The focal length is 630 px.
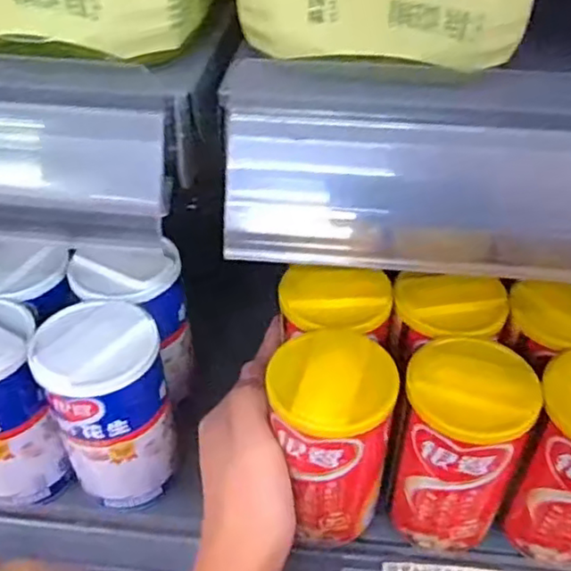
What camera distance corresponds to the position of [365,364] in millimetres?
318

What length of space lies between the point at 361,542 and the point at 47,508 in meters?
0.195

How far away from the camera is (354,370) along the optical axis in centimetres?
31.4

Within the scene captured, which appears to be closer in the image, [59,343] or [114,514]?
[59,343]

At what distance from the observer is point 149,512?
0.389 meters

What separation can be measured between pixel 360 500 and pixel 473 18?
0.263m

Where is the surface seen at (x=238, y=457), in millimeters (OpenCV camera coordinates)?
(-24, 88, 319)

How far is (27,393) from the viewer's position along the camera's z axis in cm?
34.6

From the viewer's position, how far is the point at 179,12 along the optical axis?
0.666 ft

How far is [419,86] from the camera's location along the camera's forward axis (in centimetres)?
19.8

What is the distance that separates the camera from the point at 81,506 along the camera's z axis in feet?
1.292

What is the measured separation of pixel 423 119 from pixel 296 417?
0.158 meters

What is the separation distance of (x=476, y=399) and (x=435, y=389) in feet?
0.065

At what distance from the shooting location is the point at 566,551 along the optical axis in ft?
1.126

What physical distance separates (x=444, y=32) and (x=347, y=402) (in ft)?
0.571

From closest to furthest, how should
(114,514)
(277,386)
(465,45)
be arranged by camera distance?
(465,45) → (277,386) → (114,514)

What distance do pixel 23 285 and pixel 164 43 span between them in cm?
22.2

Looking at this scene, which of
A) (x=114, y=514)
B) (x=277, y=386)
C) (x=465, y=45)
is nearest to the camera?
(x=465, y=45)

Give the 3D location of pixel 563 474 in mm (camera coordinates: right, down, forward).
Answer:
(140, 96, 310)

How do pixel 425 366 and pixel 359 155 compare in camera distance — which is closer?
pixel 359 155

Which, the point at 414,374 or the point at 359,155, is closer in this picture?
the point at 359,155

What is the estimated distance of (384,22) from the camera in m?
0.186

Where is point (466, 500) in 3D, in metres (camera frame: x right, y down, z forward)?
(0.096, 0.114, 0.326)
